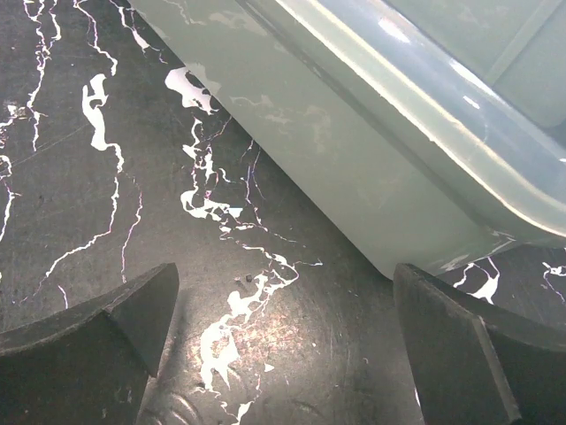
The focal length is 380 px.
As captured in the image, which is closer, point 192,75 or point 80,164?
point 80,164

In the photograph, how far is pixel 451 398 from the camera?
0.089 metres

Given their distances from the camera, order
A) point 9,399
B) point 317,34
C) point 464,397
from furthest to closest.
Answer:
point 317,34
point 464,397
point 9,399

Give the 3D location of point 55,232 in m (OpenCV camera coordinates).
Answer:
(-0.106, 0.009, 0.180)

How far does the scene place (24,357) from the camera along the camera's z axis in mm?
65

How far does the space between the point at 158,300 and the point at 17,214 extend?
4.10 inches

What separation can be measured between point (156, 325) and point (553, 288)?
194 millimetres

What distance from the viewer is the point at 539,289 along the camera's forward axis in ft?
0.633

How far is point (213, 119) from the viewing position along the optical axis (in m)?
0.217

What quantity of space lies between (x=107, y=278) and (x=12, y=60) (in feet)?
0.480

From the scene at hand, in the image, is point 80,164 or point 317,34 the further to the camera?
point 80,164

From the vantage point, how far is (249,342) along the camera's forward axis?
0.168 m

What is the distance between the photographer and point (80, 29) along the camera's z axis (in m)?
0.236

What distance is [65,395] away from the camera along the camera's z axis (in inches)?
3.01

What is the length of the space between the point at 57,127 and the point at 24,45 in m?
0.065

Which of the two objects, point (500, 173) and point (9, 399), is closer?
point (9, 399)

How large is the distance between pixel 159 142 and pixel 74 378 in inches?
5.83

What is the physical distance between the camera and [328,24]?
108 mm

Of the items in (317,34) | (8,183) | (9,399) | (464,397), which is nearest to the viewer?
(9,399)

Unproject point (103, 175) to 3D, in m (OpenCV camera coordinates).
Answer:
(-0.090, -0.019, 0.195)

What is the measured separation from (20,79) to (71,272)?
0.121m

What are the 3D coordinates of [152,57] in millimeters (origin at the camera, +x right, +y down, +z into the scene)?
(-78, -93, 232)

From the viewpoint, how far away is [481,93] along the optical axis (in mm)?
92
